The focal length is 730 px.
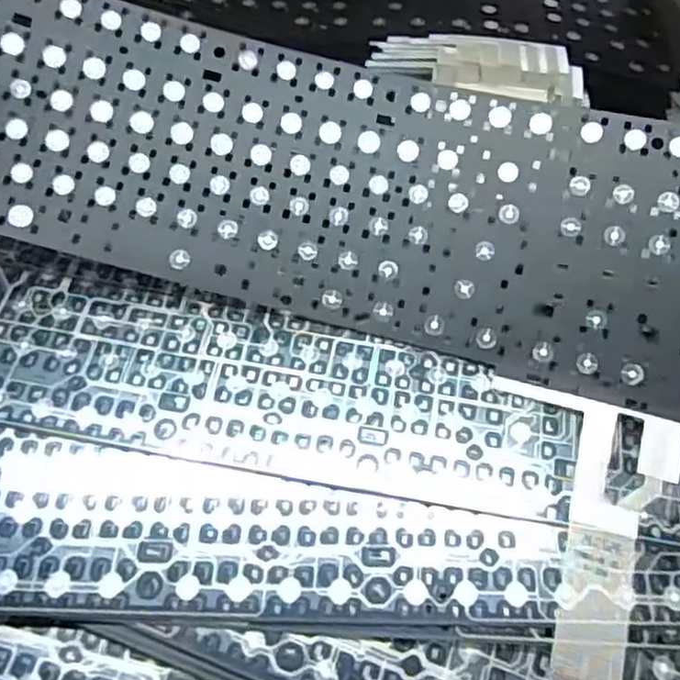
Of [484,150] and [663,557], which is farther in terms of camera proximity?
[484,150]

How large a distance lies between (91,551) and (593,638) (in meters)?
0.191

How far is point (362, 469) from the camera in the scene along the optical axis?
30.7 cm

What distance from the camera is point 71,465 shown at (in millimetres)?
310

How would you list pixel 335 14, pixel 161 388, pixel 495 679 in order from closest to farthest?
pixel 495 679
pixel 161 388
pixel 335 14

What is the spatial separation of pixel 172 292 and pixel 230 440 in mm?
77

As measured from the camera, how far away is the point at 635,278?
30.8 centimetres

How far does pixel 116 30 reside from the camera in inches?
13.25

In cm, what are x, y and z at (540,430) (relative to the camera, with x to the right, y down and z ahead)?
(8.5, 3.8, 31.2)

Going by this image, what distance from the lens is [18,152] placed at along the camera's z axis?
1.086ft

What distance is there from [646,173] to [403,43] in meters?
0.176

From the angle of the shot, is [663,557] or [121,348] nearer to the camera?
[663,557]

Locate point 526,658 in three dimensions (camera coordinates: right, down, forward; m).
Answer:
(0.069, 0.116, 0.284)

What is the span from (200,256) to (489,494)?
161 mm

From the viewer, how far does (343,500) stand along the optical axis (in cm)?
30.2

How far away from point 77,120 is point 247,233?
9.5 cm

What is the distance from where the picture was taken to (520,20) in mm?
424

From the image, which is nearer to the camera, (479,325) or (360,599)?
(360,599)

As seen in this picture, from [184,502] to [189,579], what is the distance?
29 mm

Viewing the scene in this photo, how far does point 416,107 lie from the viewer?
333 millimetres

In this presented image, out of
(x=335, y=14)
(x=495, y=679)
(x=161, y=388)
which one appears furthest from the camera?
(x=335, y=14)

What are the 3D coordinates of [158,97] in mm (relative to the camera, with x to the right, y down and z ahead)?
(-86, -114, 336)

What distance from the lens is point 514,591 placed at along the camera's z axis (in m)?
0.287
